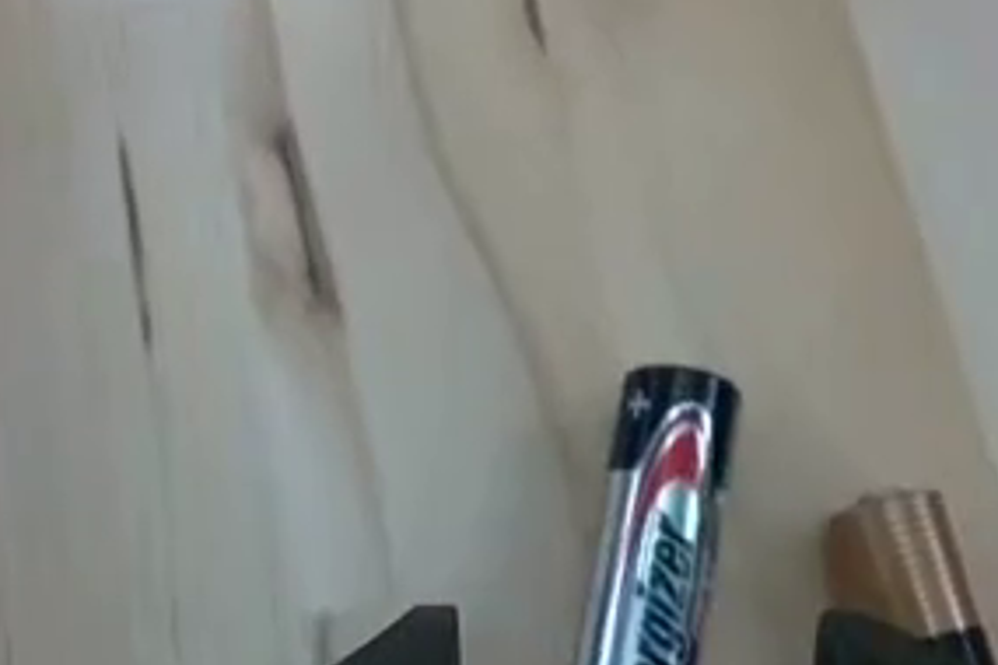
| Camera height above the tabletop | 5 in |
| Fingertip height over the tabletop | 1 in |
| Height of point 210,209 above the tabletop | 0 in |
